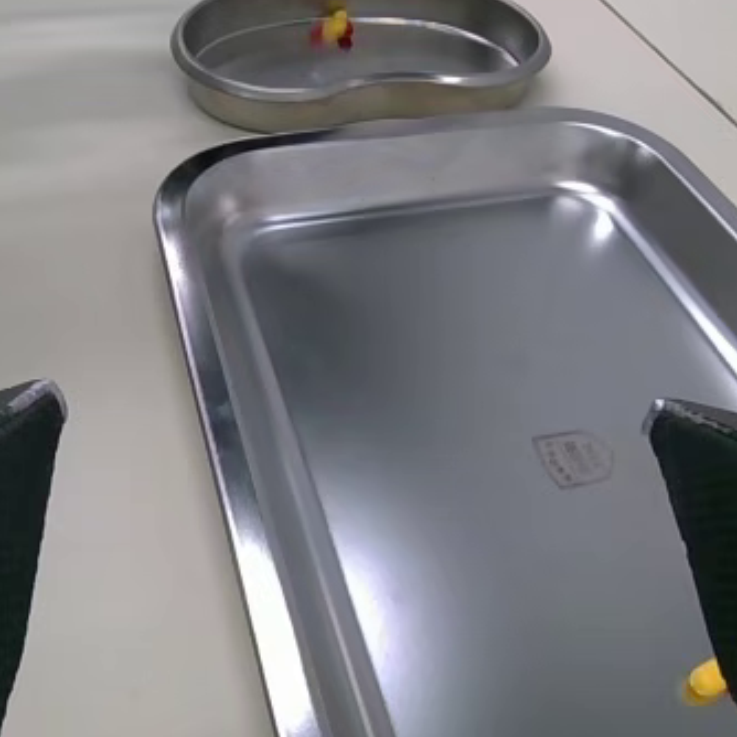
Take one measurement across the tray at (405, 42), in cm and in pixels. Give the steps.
Physical size ≈ 17.6 cm
Opposite edges: (181, 66), (538, 28)
Size in the image = √((538 - 181)² + (66 - 28)²) = 359 px
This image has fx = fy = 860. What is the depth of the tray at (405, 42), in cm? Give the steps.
Distance from the camera = focal length · physical size / size in the image = 860 · 17.6 / 359 = 42.2 cm
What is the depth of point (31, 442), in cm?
8.9
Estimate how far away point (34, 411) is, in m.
0.089
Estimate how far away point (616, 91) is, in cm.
41.5
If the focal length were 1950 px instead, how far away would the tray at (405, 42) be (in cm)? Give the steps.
Distance from the camera = focal length · physical size / size in the image = 1950 · 17.6 / 359 = 95.6 cm
